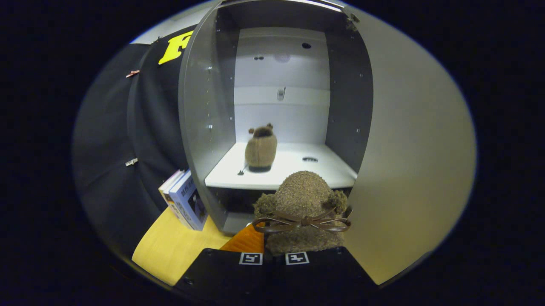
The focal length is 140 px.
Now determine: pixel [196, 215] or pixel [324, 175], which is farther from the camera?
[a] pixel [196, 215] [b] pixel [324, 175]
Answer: a
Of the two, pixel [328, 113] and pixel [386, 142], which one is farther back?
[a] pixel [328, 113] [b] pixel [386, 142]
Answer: a
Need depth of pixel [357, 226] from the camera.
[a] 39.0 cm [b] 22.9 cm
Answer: b
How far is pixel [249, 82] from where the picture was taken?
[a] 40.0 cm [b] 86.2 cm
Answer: a
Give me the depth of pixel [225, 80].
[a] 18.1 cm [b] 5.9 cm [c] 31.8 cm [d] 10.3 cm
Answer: c
